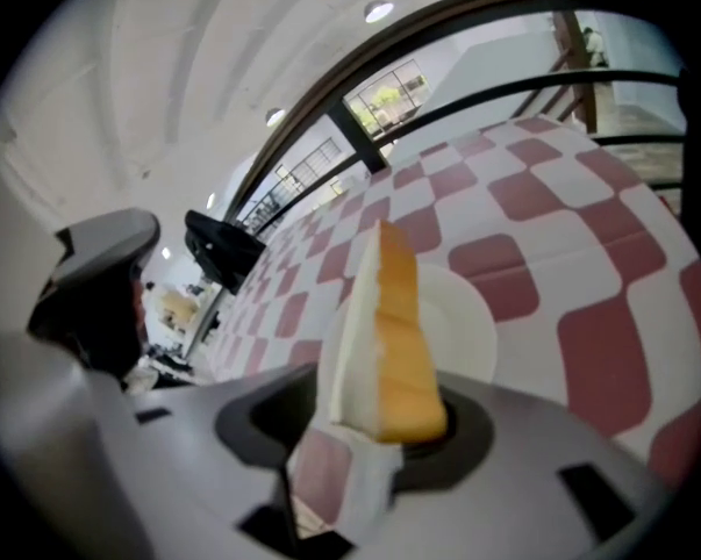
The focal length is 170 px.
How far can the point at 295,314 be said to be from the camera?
0.275 meters

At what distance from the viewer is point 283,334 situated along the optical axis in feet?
0.872

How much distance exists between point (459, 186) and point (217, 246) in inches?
34.61

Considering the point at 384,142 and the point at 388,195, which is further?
the point at 384,142

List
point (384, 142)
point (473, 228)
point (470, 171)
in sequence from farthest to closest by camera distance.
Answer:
point (384, 142) → point (470, 171) → point (473, 228)

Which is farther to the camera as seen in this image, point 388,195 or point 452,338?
point 388,195

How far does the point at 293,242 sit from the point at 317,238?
148 millimetres

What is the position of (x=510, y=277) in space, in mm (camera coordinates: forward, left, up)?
(110, -127, 2)

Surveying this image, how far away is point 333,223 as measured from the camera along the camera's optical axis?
38.7cm

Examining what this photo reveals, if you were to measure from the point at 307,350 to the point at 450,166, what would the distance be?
1.141 ft

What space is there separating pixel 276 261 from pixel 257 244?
1.350 feet

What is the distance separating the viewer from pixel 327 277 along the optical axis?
0.902ft

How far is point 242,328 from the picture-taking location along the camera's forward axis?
1.304ft

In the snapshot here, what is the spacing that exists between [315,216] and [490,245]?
0.472 m

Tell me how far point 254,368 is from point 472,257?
1.154 feet

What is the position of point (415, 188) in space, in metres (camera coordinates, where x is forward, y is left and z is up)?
(0.257, -0.106, 0.149)

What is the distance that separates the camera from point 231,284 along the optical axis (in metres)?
0.904

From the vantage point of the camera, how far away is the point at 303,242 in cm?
44.2

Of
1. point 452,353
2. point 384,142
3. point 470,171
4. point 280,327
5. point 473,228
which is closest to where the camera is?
point 452,353

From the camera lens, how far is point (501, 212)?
0.458 feet

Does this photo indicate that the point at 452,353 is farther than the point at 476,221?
No

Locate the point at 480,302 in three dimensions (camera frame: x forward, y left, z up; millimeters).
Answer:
(109, -94, -16)

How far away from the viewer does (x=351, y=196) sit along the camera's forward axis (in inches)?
16.24
